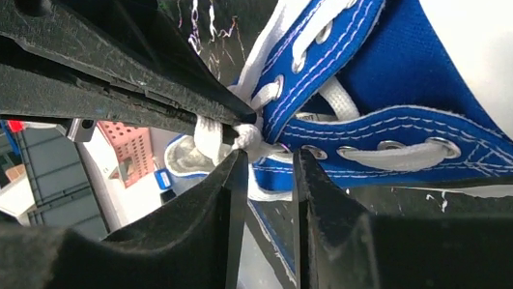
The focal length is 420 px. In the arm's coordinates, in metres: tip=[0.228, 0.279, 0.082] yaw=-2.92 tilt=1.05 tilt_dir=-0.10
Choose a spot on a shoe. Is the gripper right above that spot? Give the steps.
Shoe: pixel (477, 70)
Going straight down, the gripper lands at: (286, 149)
Error right in the picture ≈ 0.054 m
Error up in the picture ≈ 0.053 m
Picture right, in the arm's axes = (cos(yaw), sin(yaw)) = (cos(-2.92), sin(-2.92)) = (-0.976, -0.220)
Picture up, in the arm's axes = (-sin(yaw), cos(yaw)) = (0.220, -0.976)
Move = error right × picture right + error up × picture up = 0.054 × (-0.976, -0.220) + 0.053 × (0.220, -0.976) = (-0.041, -0.064) m
New position = tip + move = (0.228, 0.279) + (-0.041, -0.064) = (0.187, 0.215) m
Length of the move = √((-0.041)² + (-0.064)²) = 0.076 m
Lined up (within 0.02 m)? 0.076 ≥ 0.02, so no
